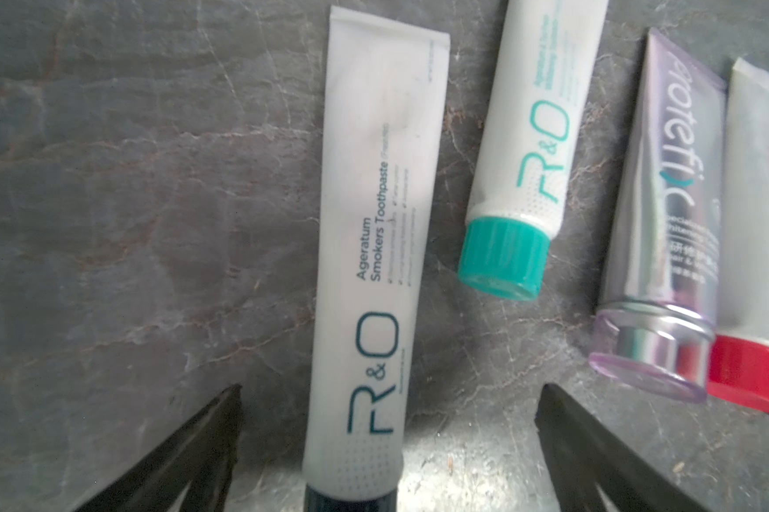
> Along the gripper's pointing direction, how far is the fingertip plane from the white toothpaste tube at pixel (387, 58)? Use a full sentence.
Ignoring sideways offset, the white toothpaste tube at pixel (387, 58) is ahead of the fingertips along the gripper's axis by 6.5 centimetres.
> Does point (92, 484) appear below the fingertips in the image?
Yes.
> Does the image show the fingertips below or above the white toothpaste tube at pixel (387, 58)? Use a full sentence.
The fingertips appear below the white toothpaste tube at pixel (387, 58) in the image.
